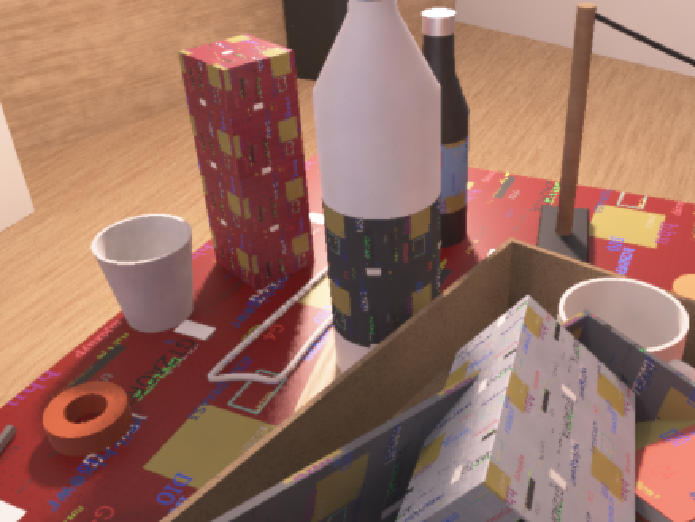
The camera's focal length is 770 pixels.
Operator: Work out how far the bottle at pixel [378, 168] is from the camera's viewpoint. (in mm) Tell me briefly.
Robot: The z-distance from the camera to the bottle at pixel [378, 168] is 511 millimetres.
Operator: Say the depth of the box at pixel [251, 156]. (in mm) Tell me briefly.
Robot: Measured from the camera, the box at pixel [251, 156] is 679 millimetres away.
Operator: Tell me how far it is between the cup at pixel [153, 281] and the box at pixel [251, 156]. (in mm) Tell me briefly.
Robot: The distance from the cup at pixel [153, 281] to the box at pixel [251, 156] is 137 millimetres.
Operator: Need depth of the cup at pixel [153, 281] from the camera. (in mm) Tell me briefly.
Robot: Along the camera's viewing axis, the cup at pixel [153, 281] is 662 millimetres out.
